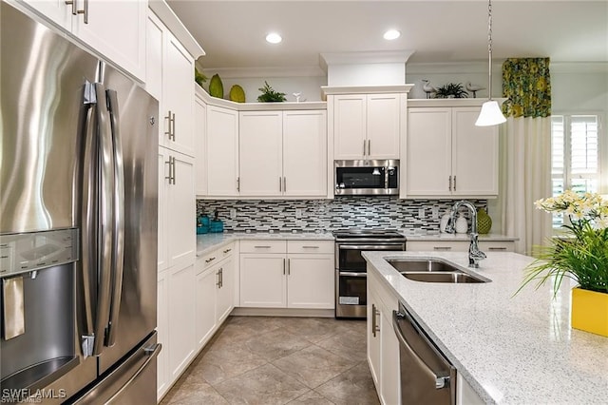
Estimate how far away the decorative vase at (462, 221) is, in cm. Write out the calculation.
Edges: (461, 212), (461, 234)
Actual size ≈ 25.2 cm
Size in pixels = 234 - 212 = 22 px
Focal length ≈ 310 px
Depth = focal length · actual size / size in pixels = 310 · 25.2 / 22 = 355.1 cm
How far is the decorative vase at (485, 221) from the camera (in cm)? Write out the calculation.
Edges: (484, 207), (484, 234)
Actual size ≈ 30.9 cm
Size in pixels = 234 - 207 = 27 px
Depth = focal length · actual size / size in pixels = 310 · 30.9 / 27 = 354.8 cm
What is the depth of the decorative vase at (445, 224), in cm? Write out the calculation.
Edges: (446, 212), (441, 232)
Actual size ≈ 24.9 cm
Size in pixels = √((446 - 441)² + (232 - 212)²) = 21 px
Depth = focal length · actual size / size in pixels = 310 · 24.9 / 21 = 367.6 cm
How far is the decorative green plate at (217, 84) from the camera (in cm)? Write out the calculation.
Edges: (215, 73), (217, 98)
Actual size ≈ 27.4 cm
Size in pixels = √((217 - 215)² + (98 - 73)²) = 25 px
Depth = focal length · actual size / size in pixels = 310 · 27.4 / 25 = 339.8 cm
